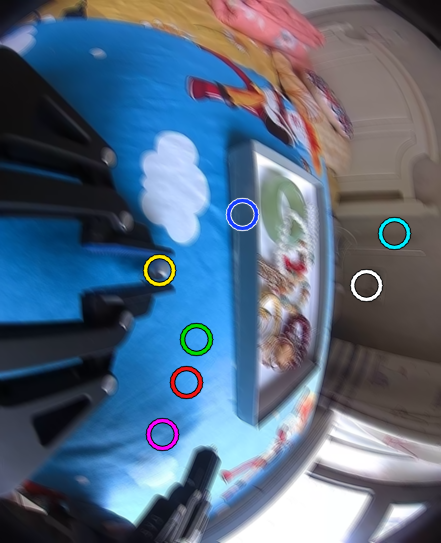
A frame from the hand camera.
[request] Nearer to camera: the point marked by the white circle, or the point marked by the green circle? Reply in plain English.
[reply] It looks like the point marked by the green circle is nearer.
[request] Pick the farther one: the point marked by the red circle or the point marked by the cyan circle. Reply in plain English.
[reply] Farther: the point marked by the cyan circle
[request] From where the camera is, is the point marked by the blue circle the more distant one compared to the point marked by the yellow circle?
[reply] Yes.
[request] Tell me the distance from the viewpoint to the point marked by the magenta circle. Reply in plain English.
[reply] 5.6 inches.
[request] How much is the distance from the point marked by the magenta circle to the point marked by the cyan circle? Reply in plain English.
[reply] I'd say 45.2 inches.
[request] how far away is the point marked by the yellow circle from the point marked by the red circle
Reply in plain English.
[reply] They're about 4.1 inches apart.
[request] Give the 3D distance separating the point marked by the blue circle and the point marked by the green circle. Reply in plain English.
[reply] Close to 4.3 inches.
